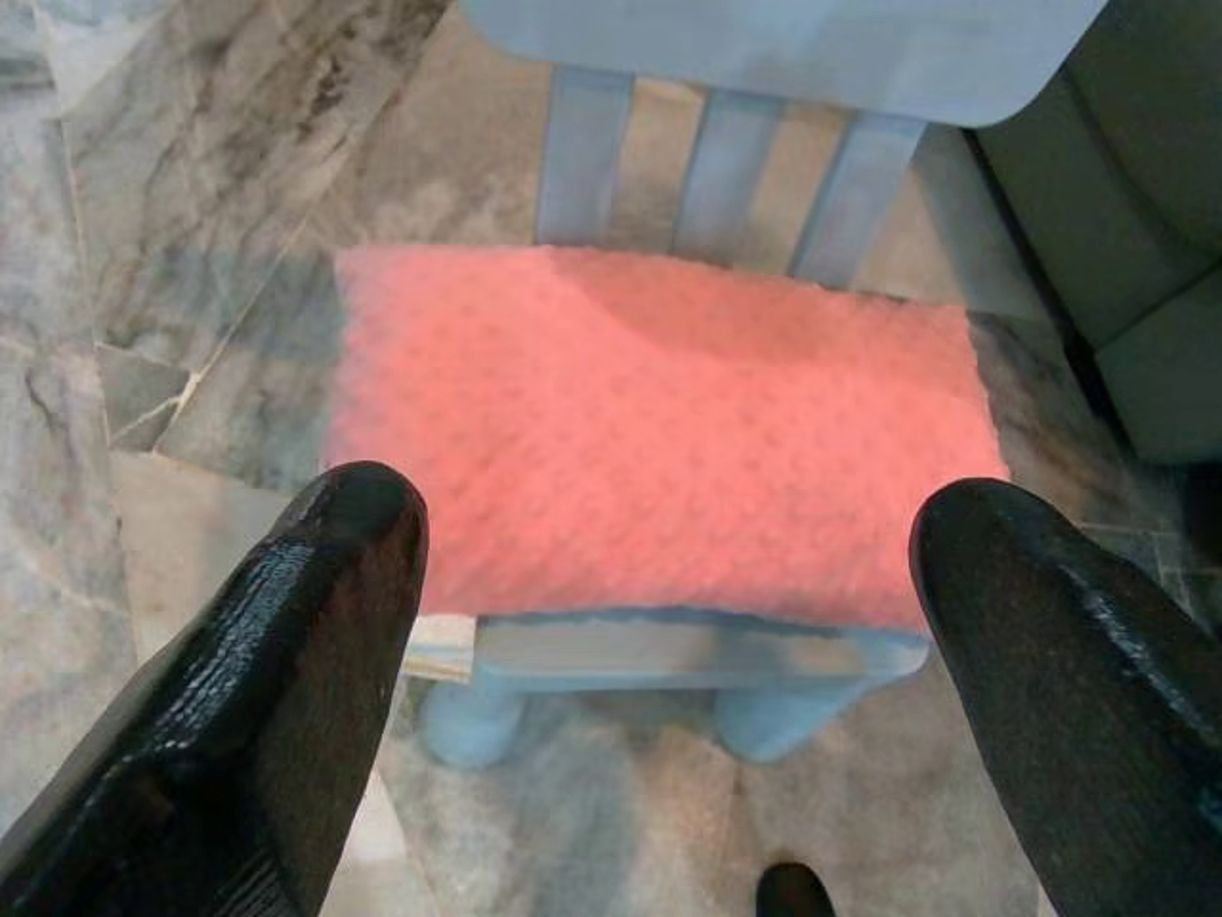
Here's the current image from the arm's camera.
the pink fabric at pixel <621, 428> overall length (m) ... 0.38
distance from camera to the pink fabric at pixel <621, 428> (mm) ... 407
